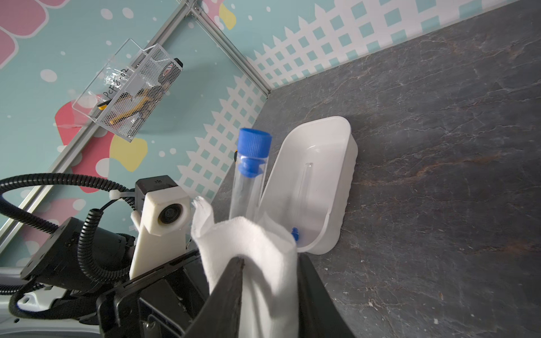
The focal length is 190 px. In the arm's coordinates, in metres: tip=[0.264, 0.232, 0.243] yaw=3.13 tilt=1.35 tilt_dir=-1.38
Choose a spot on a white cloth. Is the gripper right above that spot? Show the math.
White cloth: pixel (263, 243)
Spot straight below the gripper: (406, 331)
Gap right in the picture ~ 0.015 m (measured parallel to the ground, though from here the point appears left of the landing spot)
Gap up in the picture ~ 0.002 m
Picture right, in the arm's axes = (cos(yaw), sin(yaw)) = (cos(3.13), sin(3.13)) = (-1.000, 0.012)
Picture up, in the arm's axes = (-sin(yaw), cos(yaw)) = (-0.012, -1.000)
Move = gap right * picture right + gap up * picture up = 0.015 * (-1.000, 0.012) + 0.002 * (-0.012, -1.000) = (-0.015, -0.002) m
Target = tip + move = (0.264, 0.232) + (-0.015, -0.002) = (0.249, 0.230) m
Distance to move = sqrt((-0.015)**2 + (-0.002)**2) = 0.015 m
Lined up (within 0.02 m)? 0.015 < 0.02, so yes
